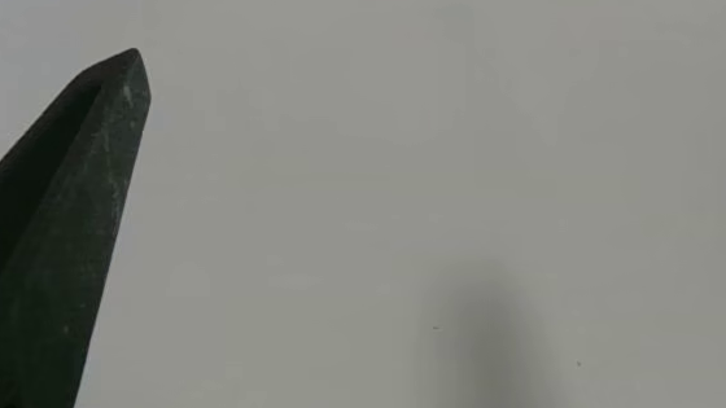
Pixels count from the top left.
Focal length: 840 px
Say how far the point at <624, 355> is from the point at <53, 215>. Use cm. Best guess: 13.9 cm.
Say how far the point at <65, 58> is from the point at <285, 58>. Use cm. Best guess: 7.4 cm.
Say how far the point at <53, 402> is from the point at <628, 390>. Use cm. Best guess: 13.2 cm.
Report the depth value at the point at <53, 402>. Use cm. Its depth is about 8.9 cm.
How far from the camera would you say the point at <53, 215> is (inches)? 3.5 in or so.
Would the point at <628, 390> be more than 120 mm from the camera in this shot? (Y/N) Y
